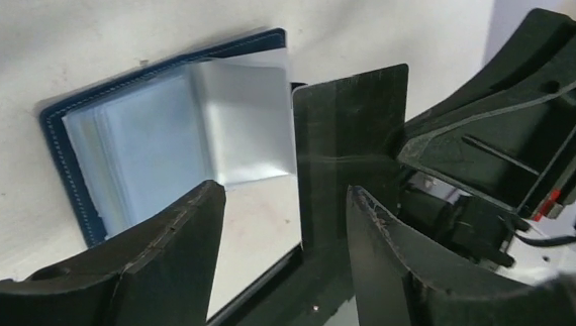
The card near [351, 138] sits 19 cm from the camera.
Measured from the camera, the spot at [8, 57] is 19 cm away.
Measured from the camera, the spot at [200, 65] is 26 cm away.
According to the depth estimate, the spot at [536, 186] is 22 cm from the camera.
